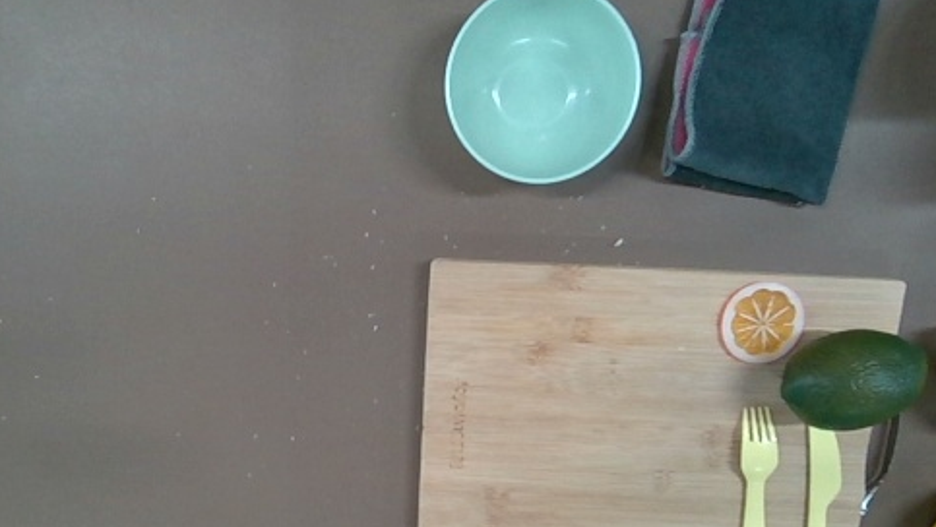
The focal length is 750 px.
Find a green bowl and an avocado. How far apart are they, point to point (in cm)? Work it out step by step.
Green bowl: at (545, 66), depth ~ 48.9 cm
Avocado: at (851, 378), depth ~ 47.1 cm
Difference across the image ~ 27.9 cm
Depth difference = 48.9 - 47.1 = 1.8 cm
Total distance = sqrt(difference across the image**2 + depth difference**2) = sqrt(27.9**2 + 1.8**2) = 28.0 cm
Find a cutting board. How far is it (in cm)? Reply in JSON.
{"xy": [584, 392], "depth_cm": 54.0}
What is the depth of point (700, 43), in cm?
48.1
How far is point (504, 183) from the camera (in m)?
0.52
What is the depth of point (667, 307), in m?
0.52
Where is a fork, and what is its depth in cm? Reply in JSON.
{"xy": [760, 450], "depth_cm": 53.0}
